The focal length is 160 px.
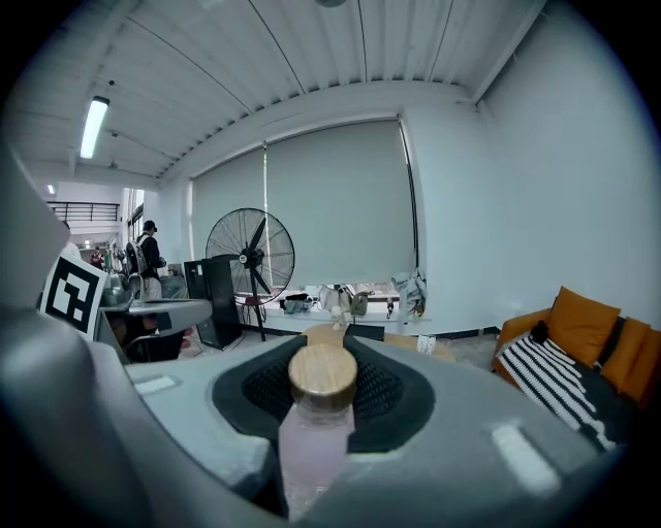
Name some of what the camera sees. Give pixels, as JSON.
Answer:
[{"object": "translucent pinkish container", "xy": [313, 442]}]

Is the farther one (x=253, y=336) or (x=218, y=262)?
(x=253, y=336)

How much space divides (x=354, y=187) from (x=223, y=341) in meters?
2.319

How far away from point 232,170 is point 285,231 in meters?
1.758

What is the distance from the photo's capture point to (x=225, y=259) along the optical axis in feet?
3.791

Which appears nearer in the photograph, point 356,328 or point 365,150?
point 356,328

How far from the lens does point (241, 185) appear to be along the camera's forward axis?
1.916 metres

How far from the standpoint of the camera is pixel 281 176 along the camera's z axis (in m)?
1.769

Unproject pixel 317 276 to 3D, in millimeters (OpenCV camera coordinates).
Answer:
(-117, 185, 1834)

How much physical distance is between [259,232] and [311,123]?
60.38 inches

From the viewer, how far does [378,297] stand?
177.8cm

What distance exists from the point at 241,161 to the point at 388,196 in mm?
2075

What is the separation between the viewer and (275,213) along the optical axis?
6.077 feet

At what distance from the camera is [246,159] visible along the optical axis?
1.847 m

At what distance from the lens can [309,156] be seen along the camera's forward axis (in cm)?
165.5

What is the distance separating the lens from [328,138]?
1.573 meters

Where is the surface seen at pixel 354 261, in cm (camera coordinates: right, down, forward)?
(30.4, 0.2, 172.5)
